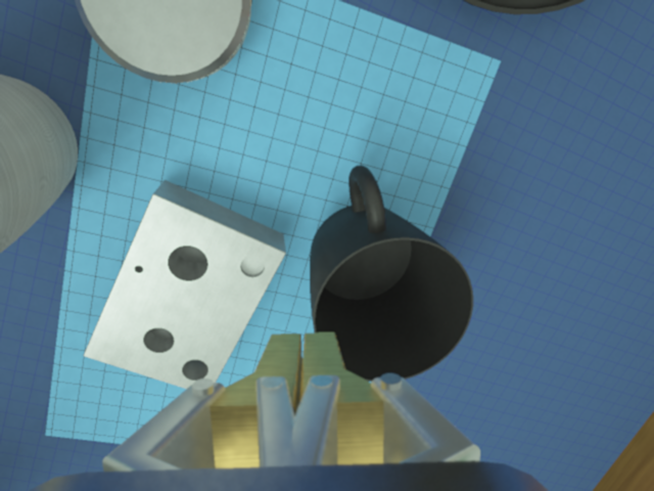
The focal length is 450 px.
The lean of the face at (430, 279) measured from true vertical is 6°.
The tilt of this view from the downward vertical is 23°.
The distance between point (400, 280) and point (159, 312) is 168 millimetres.
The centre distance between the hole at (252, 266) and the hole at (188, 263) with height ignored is 39 millimetres.
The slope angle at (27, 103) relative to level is 85°.
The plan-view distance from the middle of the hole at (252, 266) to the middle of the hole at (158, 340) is 79 millimetres.
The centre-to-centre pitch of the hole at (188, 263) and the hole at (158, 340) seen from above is 58 millimetres.
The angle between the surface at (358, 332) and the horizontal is 85°.
